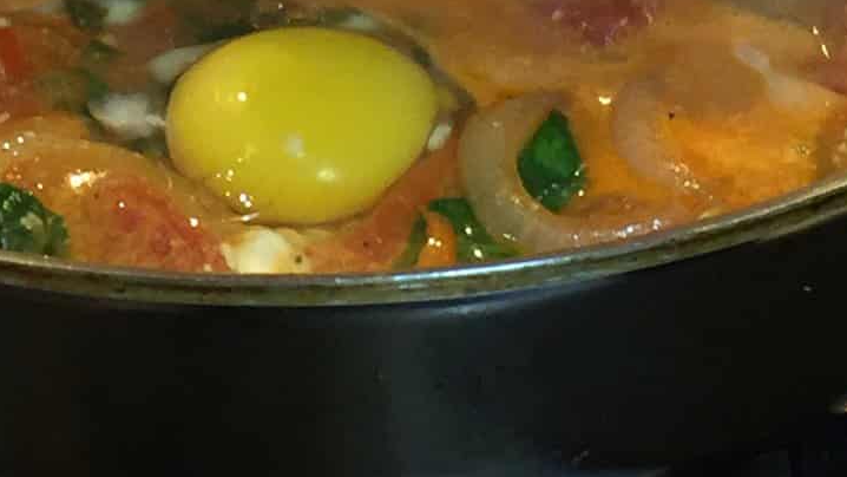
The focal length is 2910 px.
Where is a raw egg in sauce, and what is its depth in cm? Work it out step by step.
Position in the image: (302, 121)
Opposite edges: (165, 130), (435, 111)
Apparent size = √((435 - 165)² + (130 - 111)²) = 271 px
Physical size ≈ 4.1 cm
Distance from the camera = focal length · physical size / apparent size = 2910 · 4.1 / 271 = 44.0 cm
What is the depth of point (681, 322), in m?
0.369
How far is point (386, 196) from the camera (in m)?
0.442
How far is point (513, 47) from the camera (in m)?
0.467
